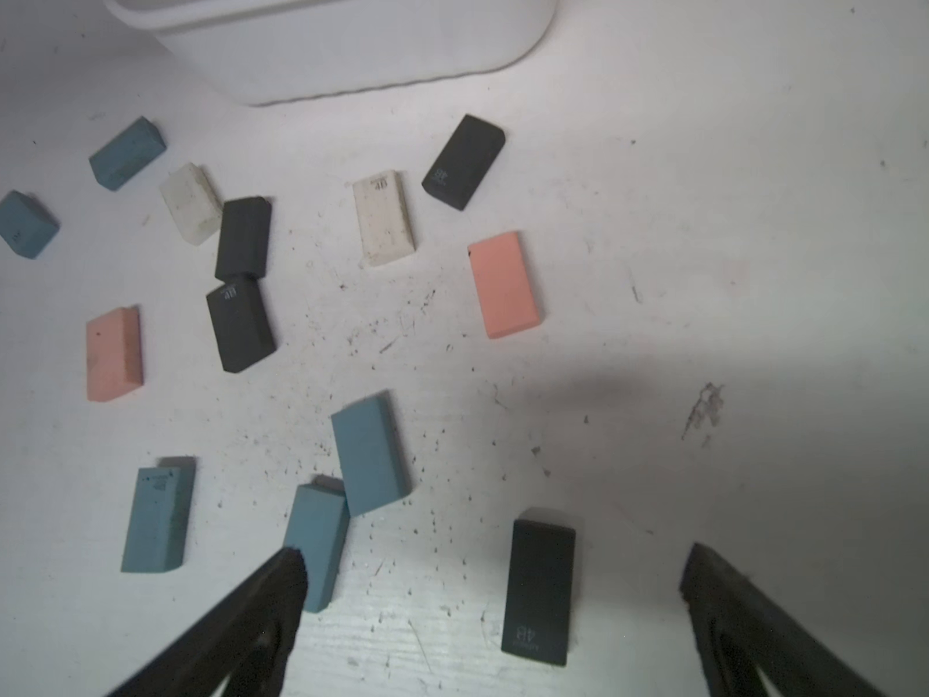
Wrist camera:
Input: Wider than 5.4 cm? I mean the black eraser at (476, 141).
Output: No
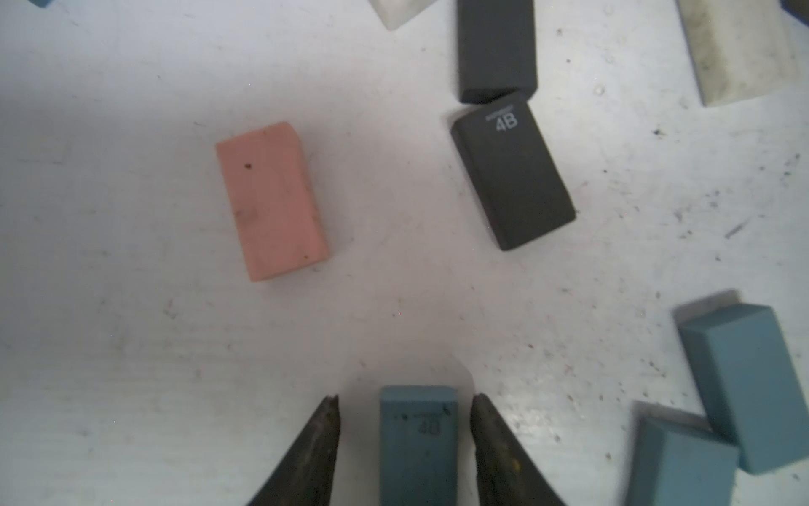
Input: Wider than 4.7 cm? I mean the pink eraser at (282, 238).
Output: No
